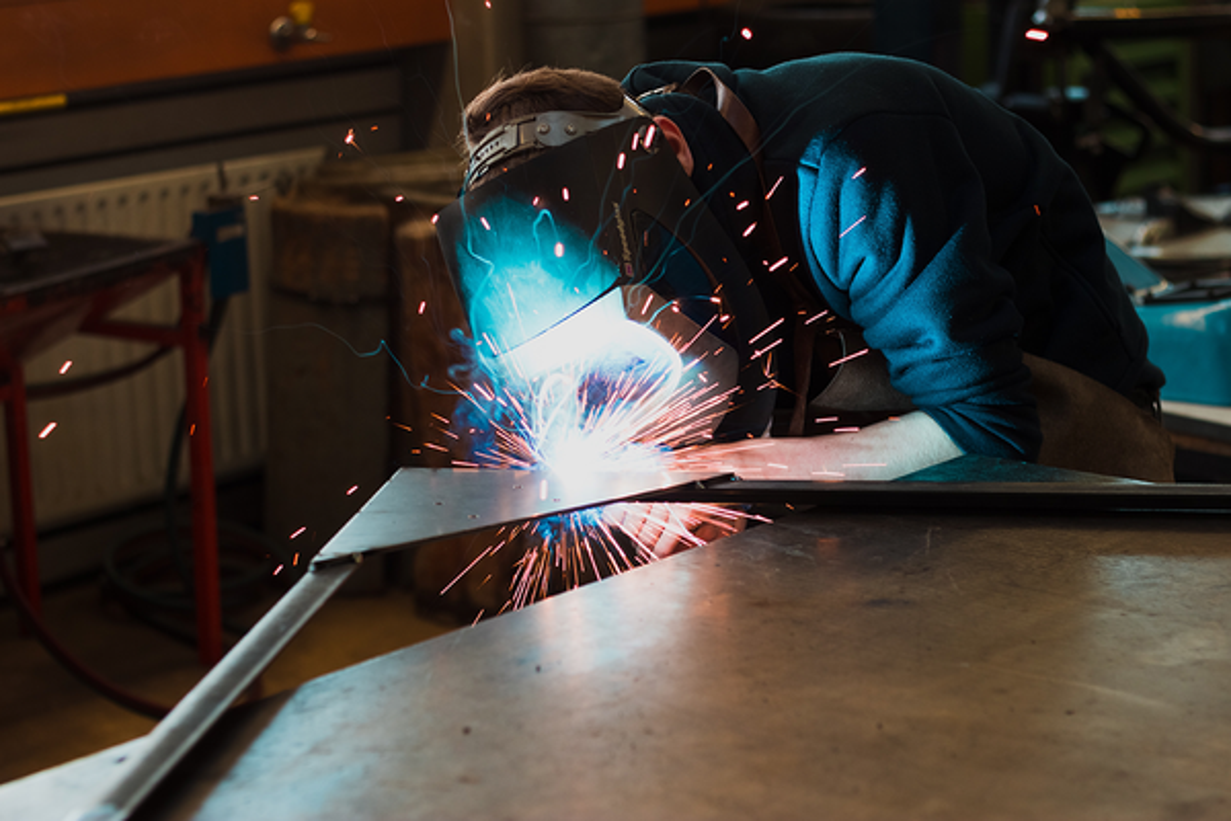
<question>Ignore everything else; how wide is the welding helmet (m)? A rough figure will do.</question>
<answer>0.2 meters.</answer>
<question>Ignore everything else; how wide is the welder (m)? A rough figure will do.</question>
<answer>0.4 meters.</answer>
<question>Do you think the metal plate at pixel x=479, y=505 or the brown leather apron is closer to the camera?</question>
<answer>The metal plate.</answer>
